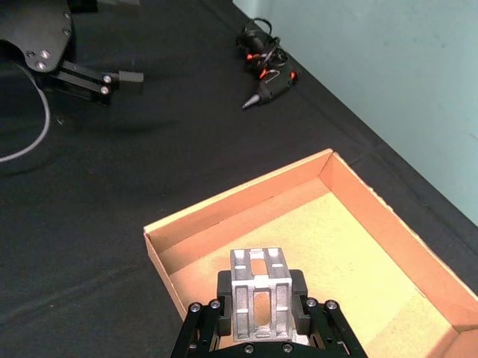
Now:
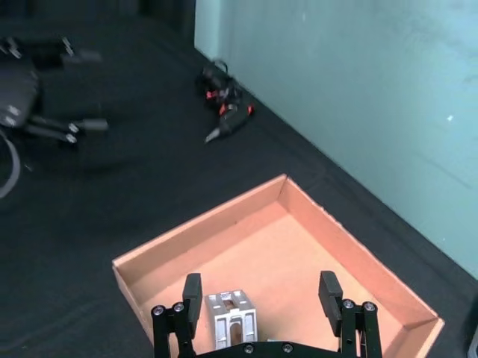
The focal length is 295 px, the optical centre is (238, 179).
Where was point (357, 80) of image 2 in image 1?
[412, 50]
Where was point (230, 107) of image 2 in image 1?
[272, 71]
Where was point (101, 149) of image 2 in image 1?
[134, 108]
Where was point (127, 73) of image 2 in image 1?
[163, 29]
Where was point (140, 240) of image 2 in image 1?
[171, 207]
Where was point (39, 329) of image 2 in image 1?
[68, 289]
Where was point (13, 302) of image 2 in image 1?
[43, 259]
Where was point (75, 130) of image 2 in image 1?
[109, 80]
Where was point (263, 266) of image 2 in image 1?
[300, 246]
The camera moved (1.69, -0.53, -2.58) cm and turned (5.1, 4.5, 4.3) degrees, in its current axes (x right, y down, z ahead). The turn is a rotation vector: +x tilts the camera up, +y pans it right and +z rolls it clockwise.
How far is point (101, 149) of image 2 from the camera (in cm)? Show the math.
In image 1: (134, 108)
Lens distortion: small
Without the rotation = (134, 108) rotated by (-5.1, -4.5, -4.3) degrees = (105, 142)
Shift in y = 142 − 149 = -7 px, too small to triangulate
Depth by eye ≈ 35.8 cm
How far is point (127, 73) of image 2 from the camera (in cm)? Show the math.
In image 1: (163, 29)
Lens distortion: small
Without the rotation = (163, 29) rotated by (-5.1, -4.5, -4.3) degrees = (131, 64)
Shift in y = 64 − 73 = -9 px, too small to triangulate
Depth by eye ≈ 48.7 cm
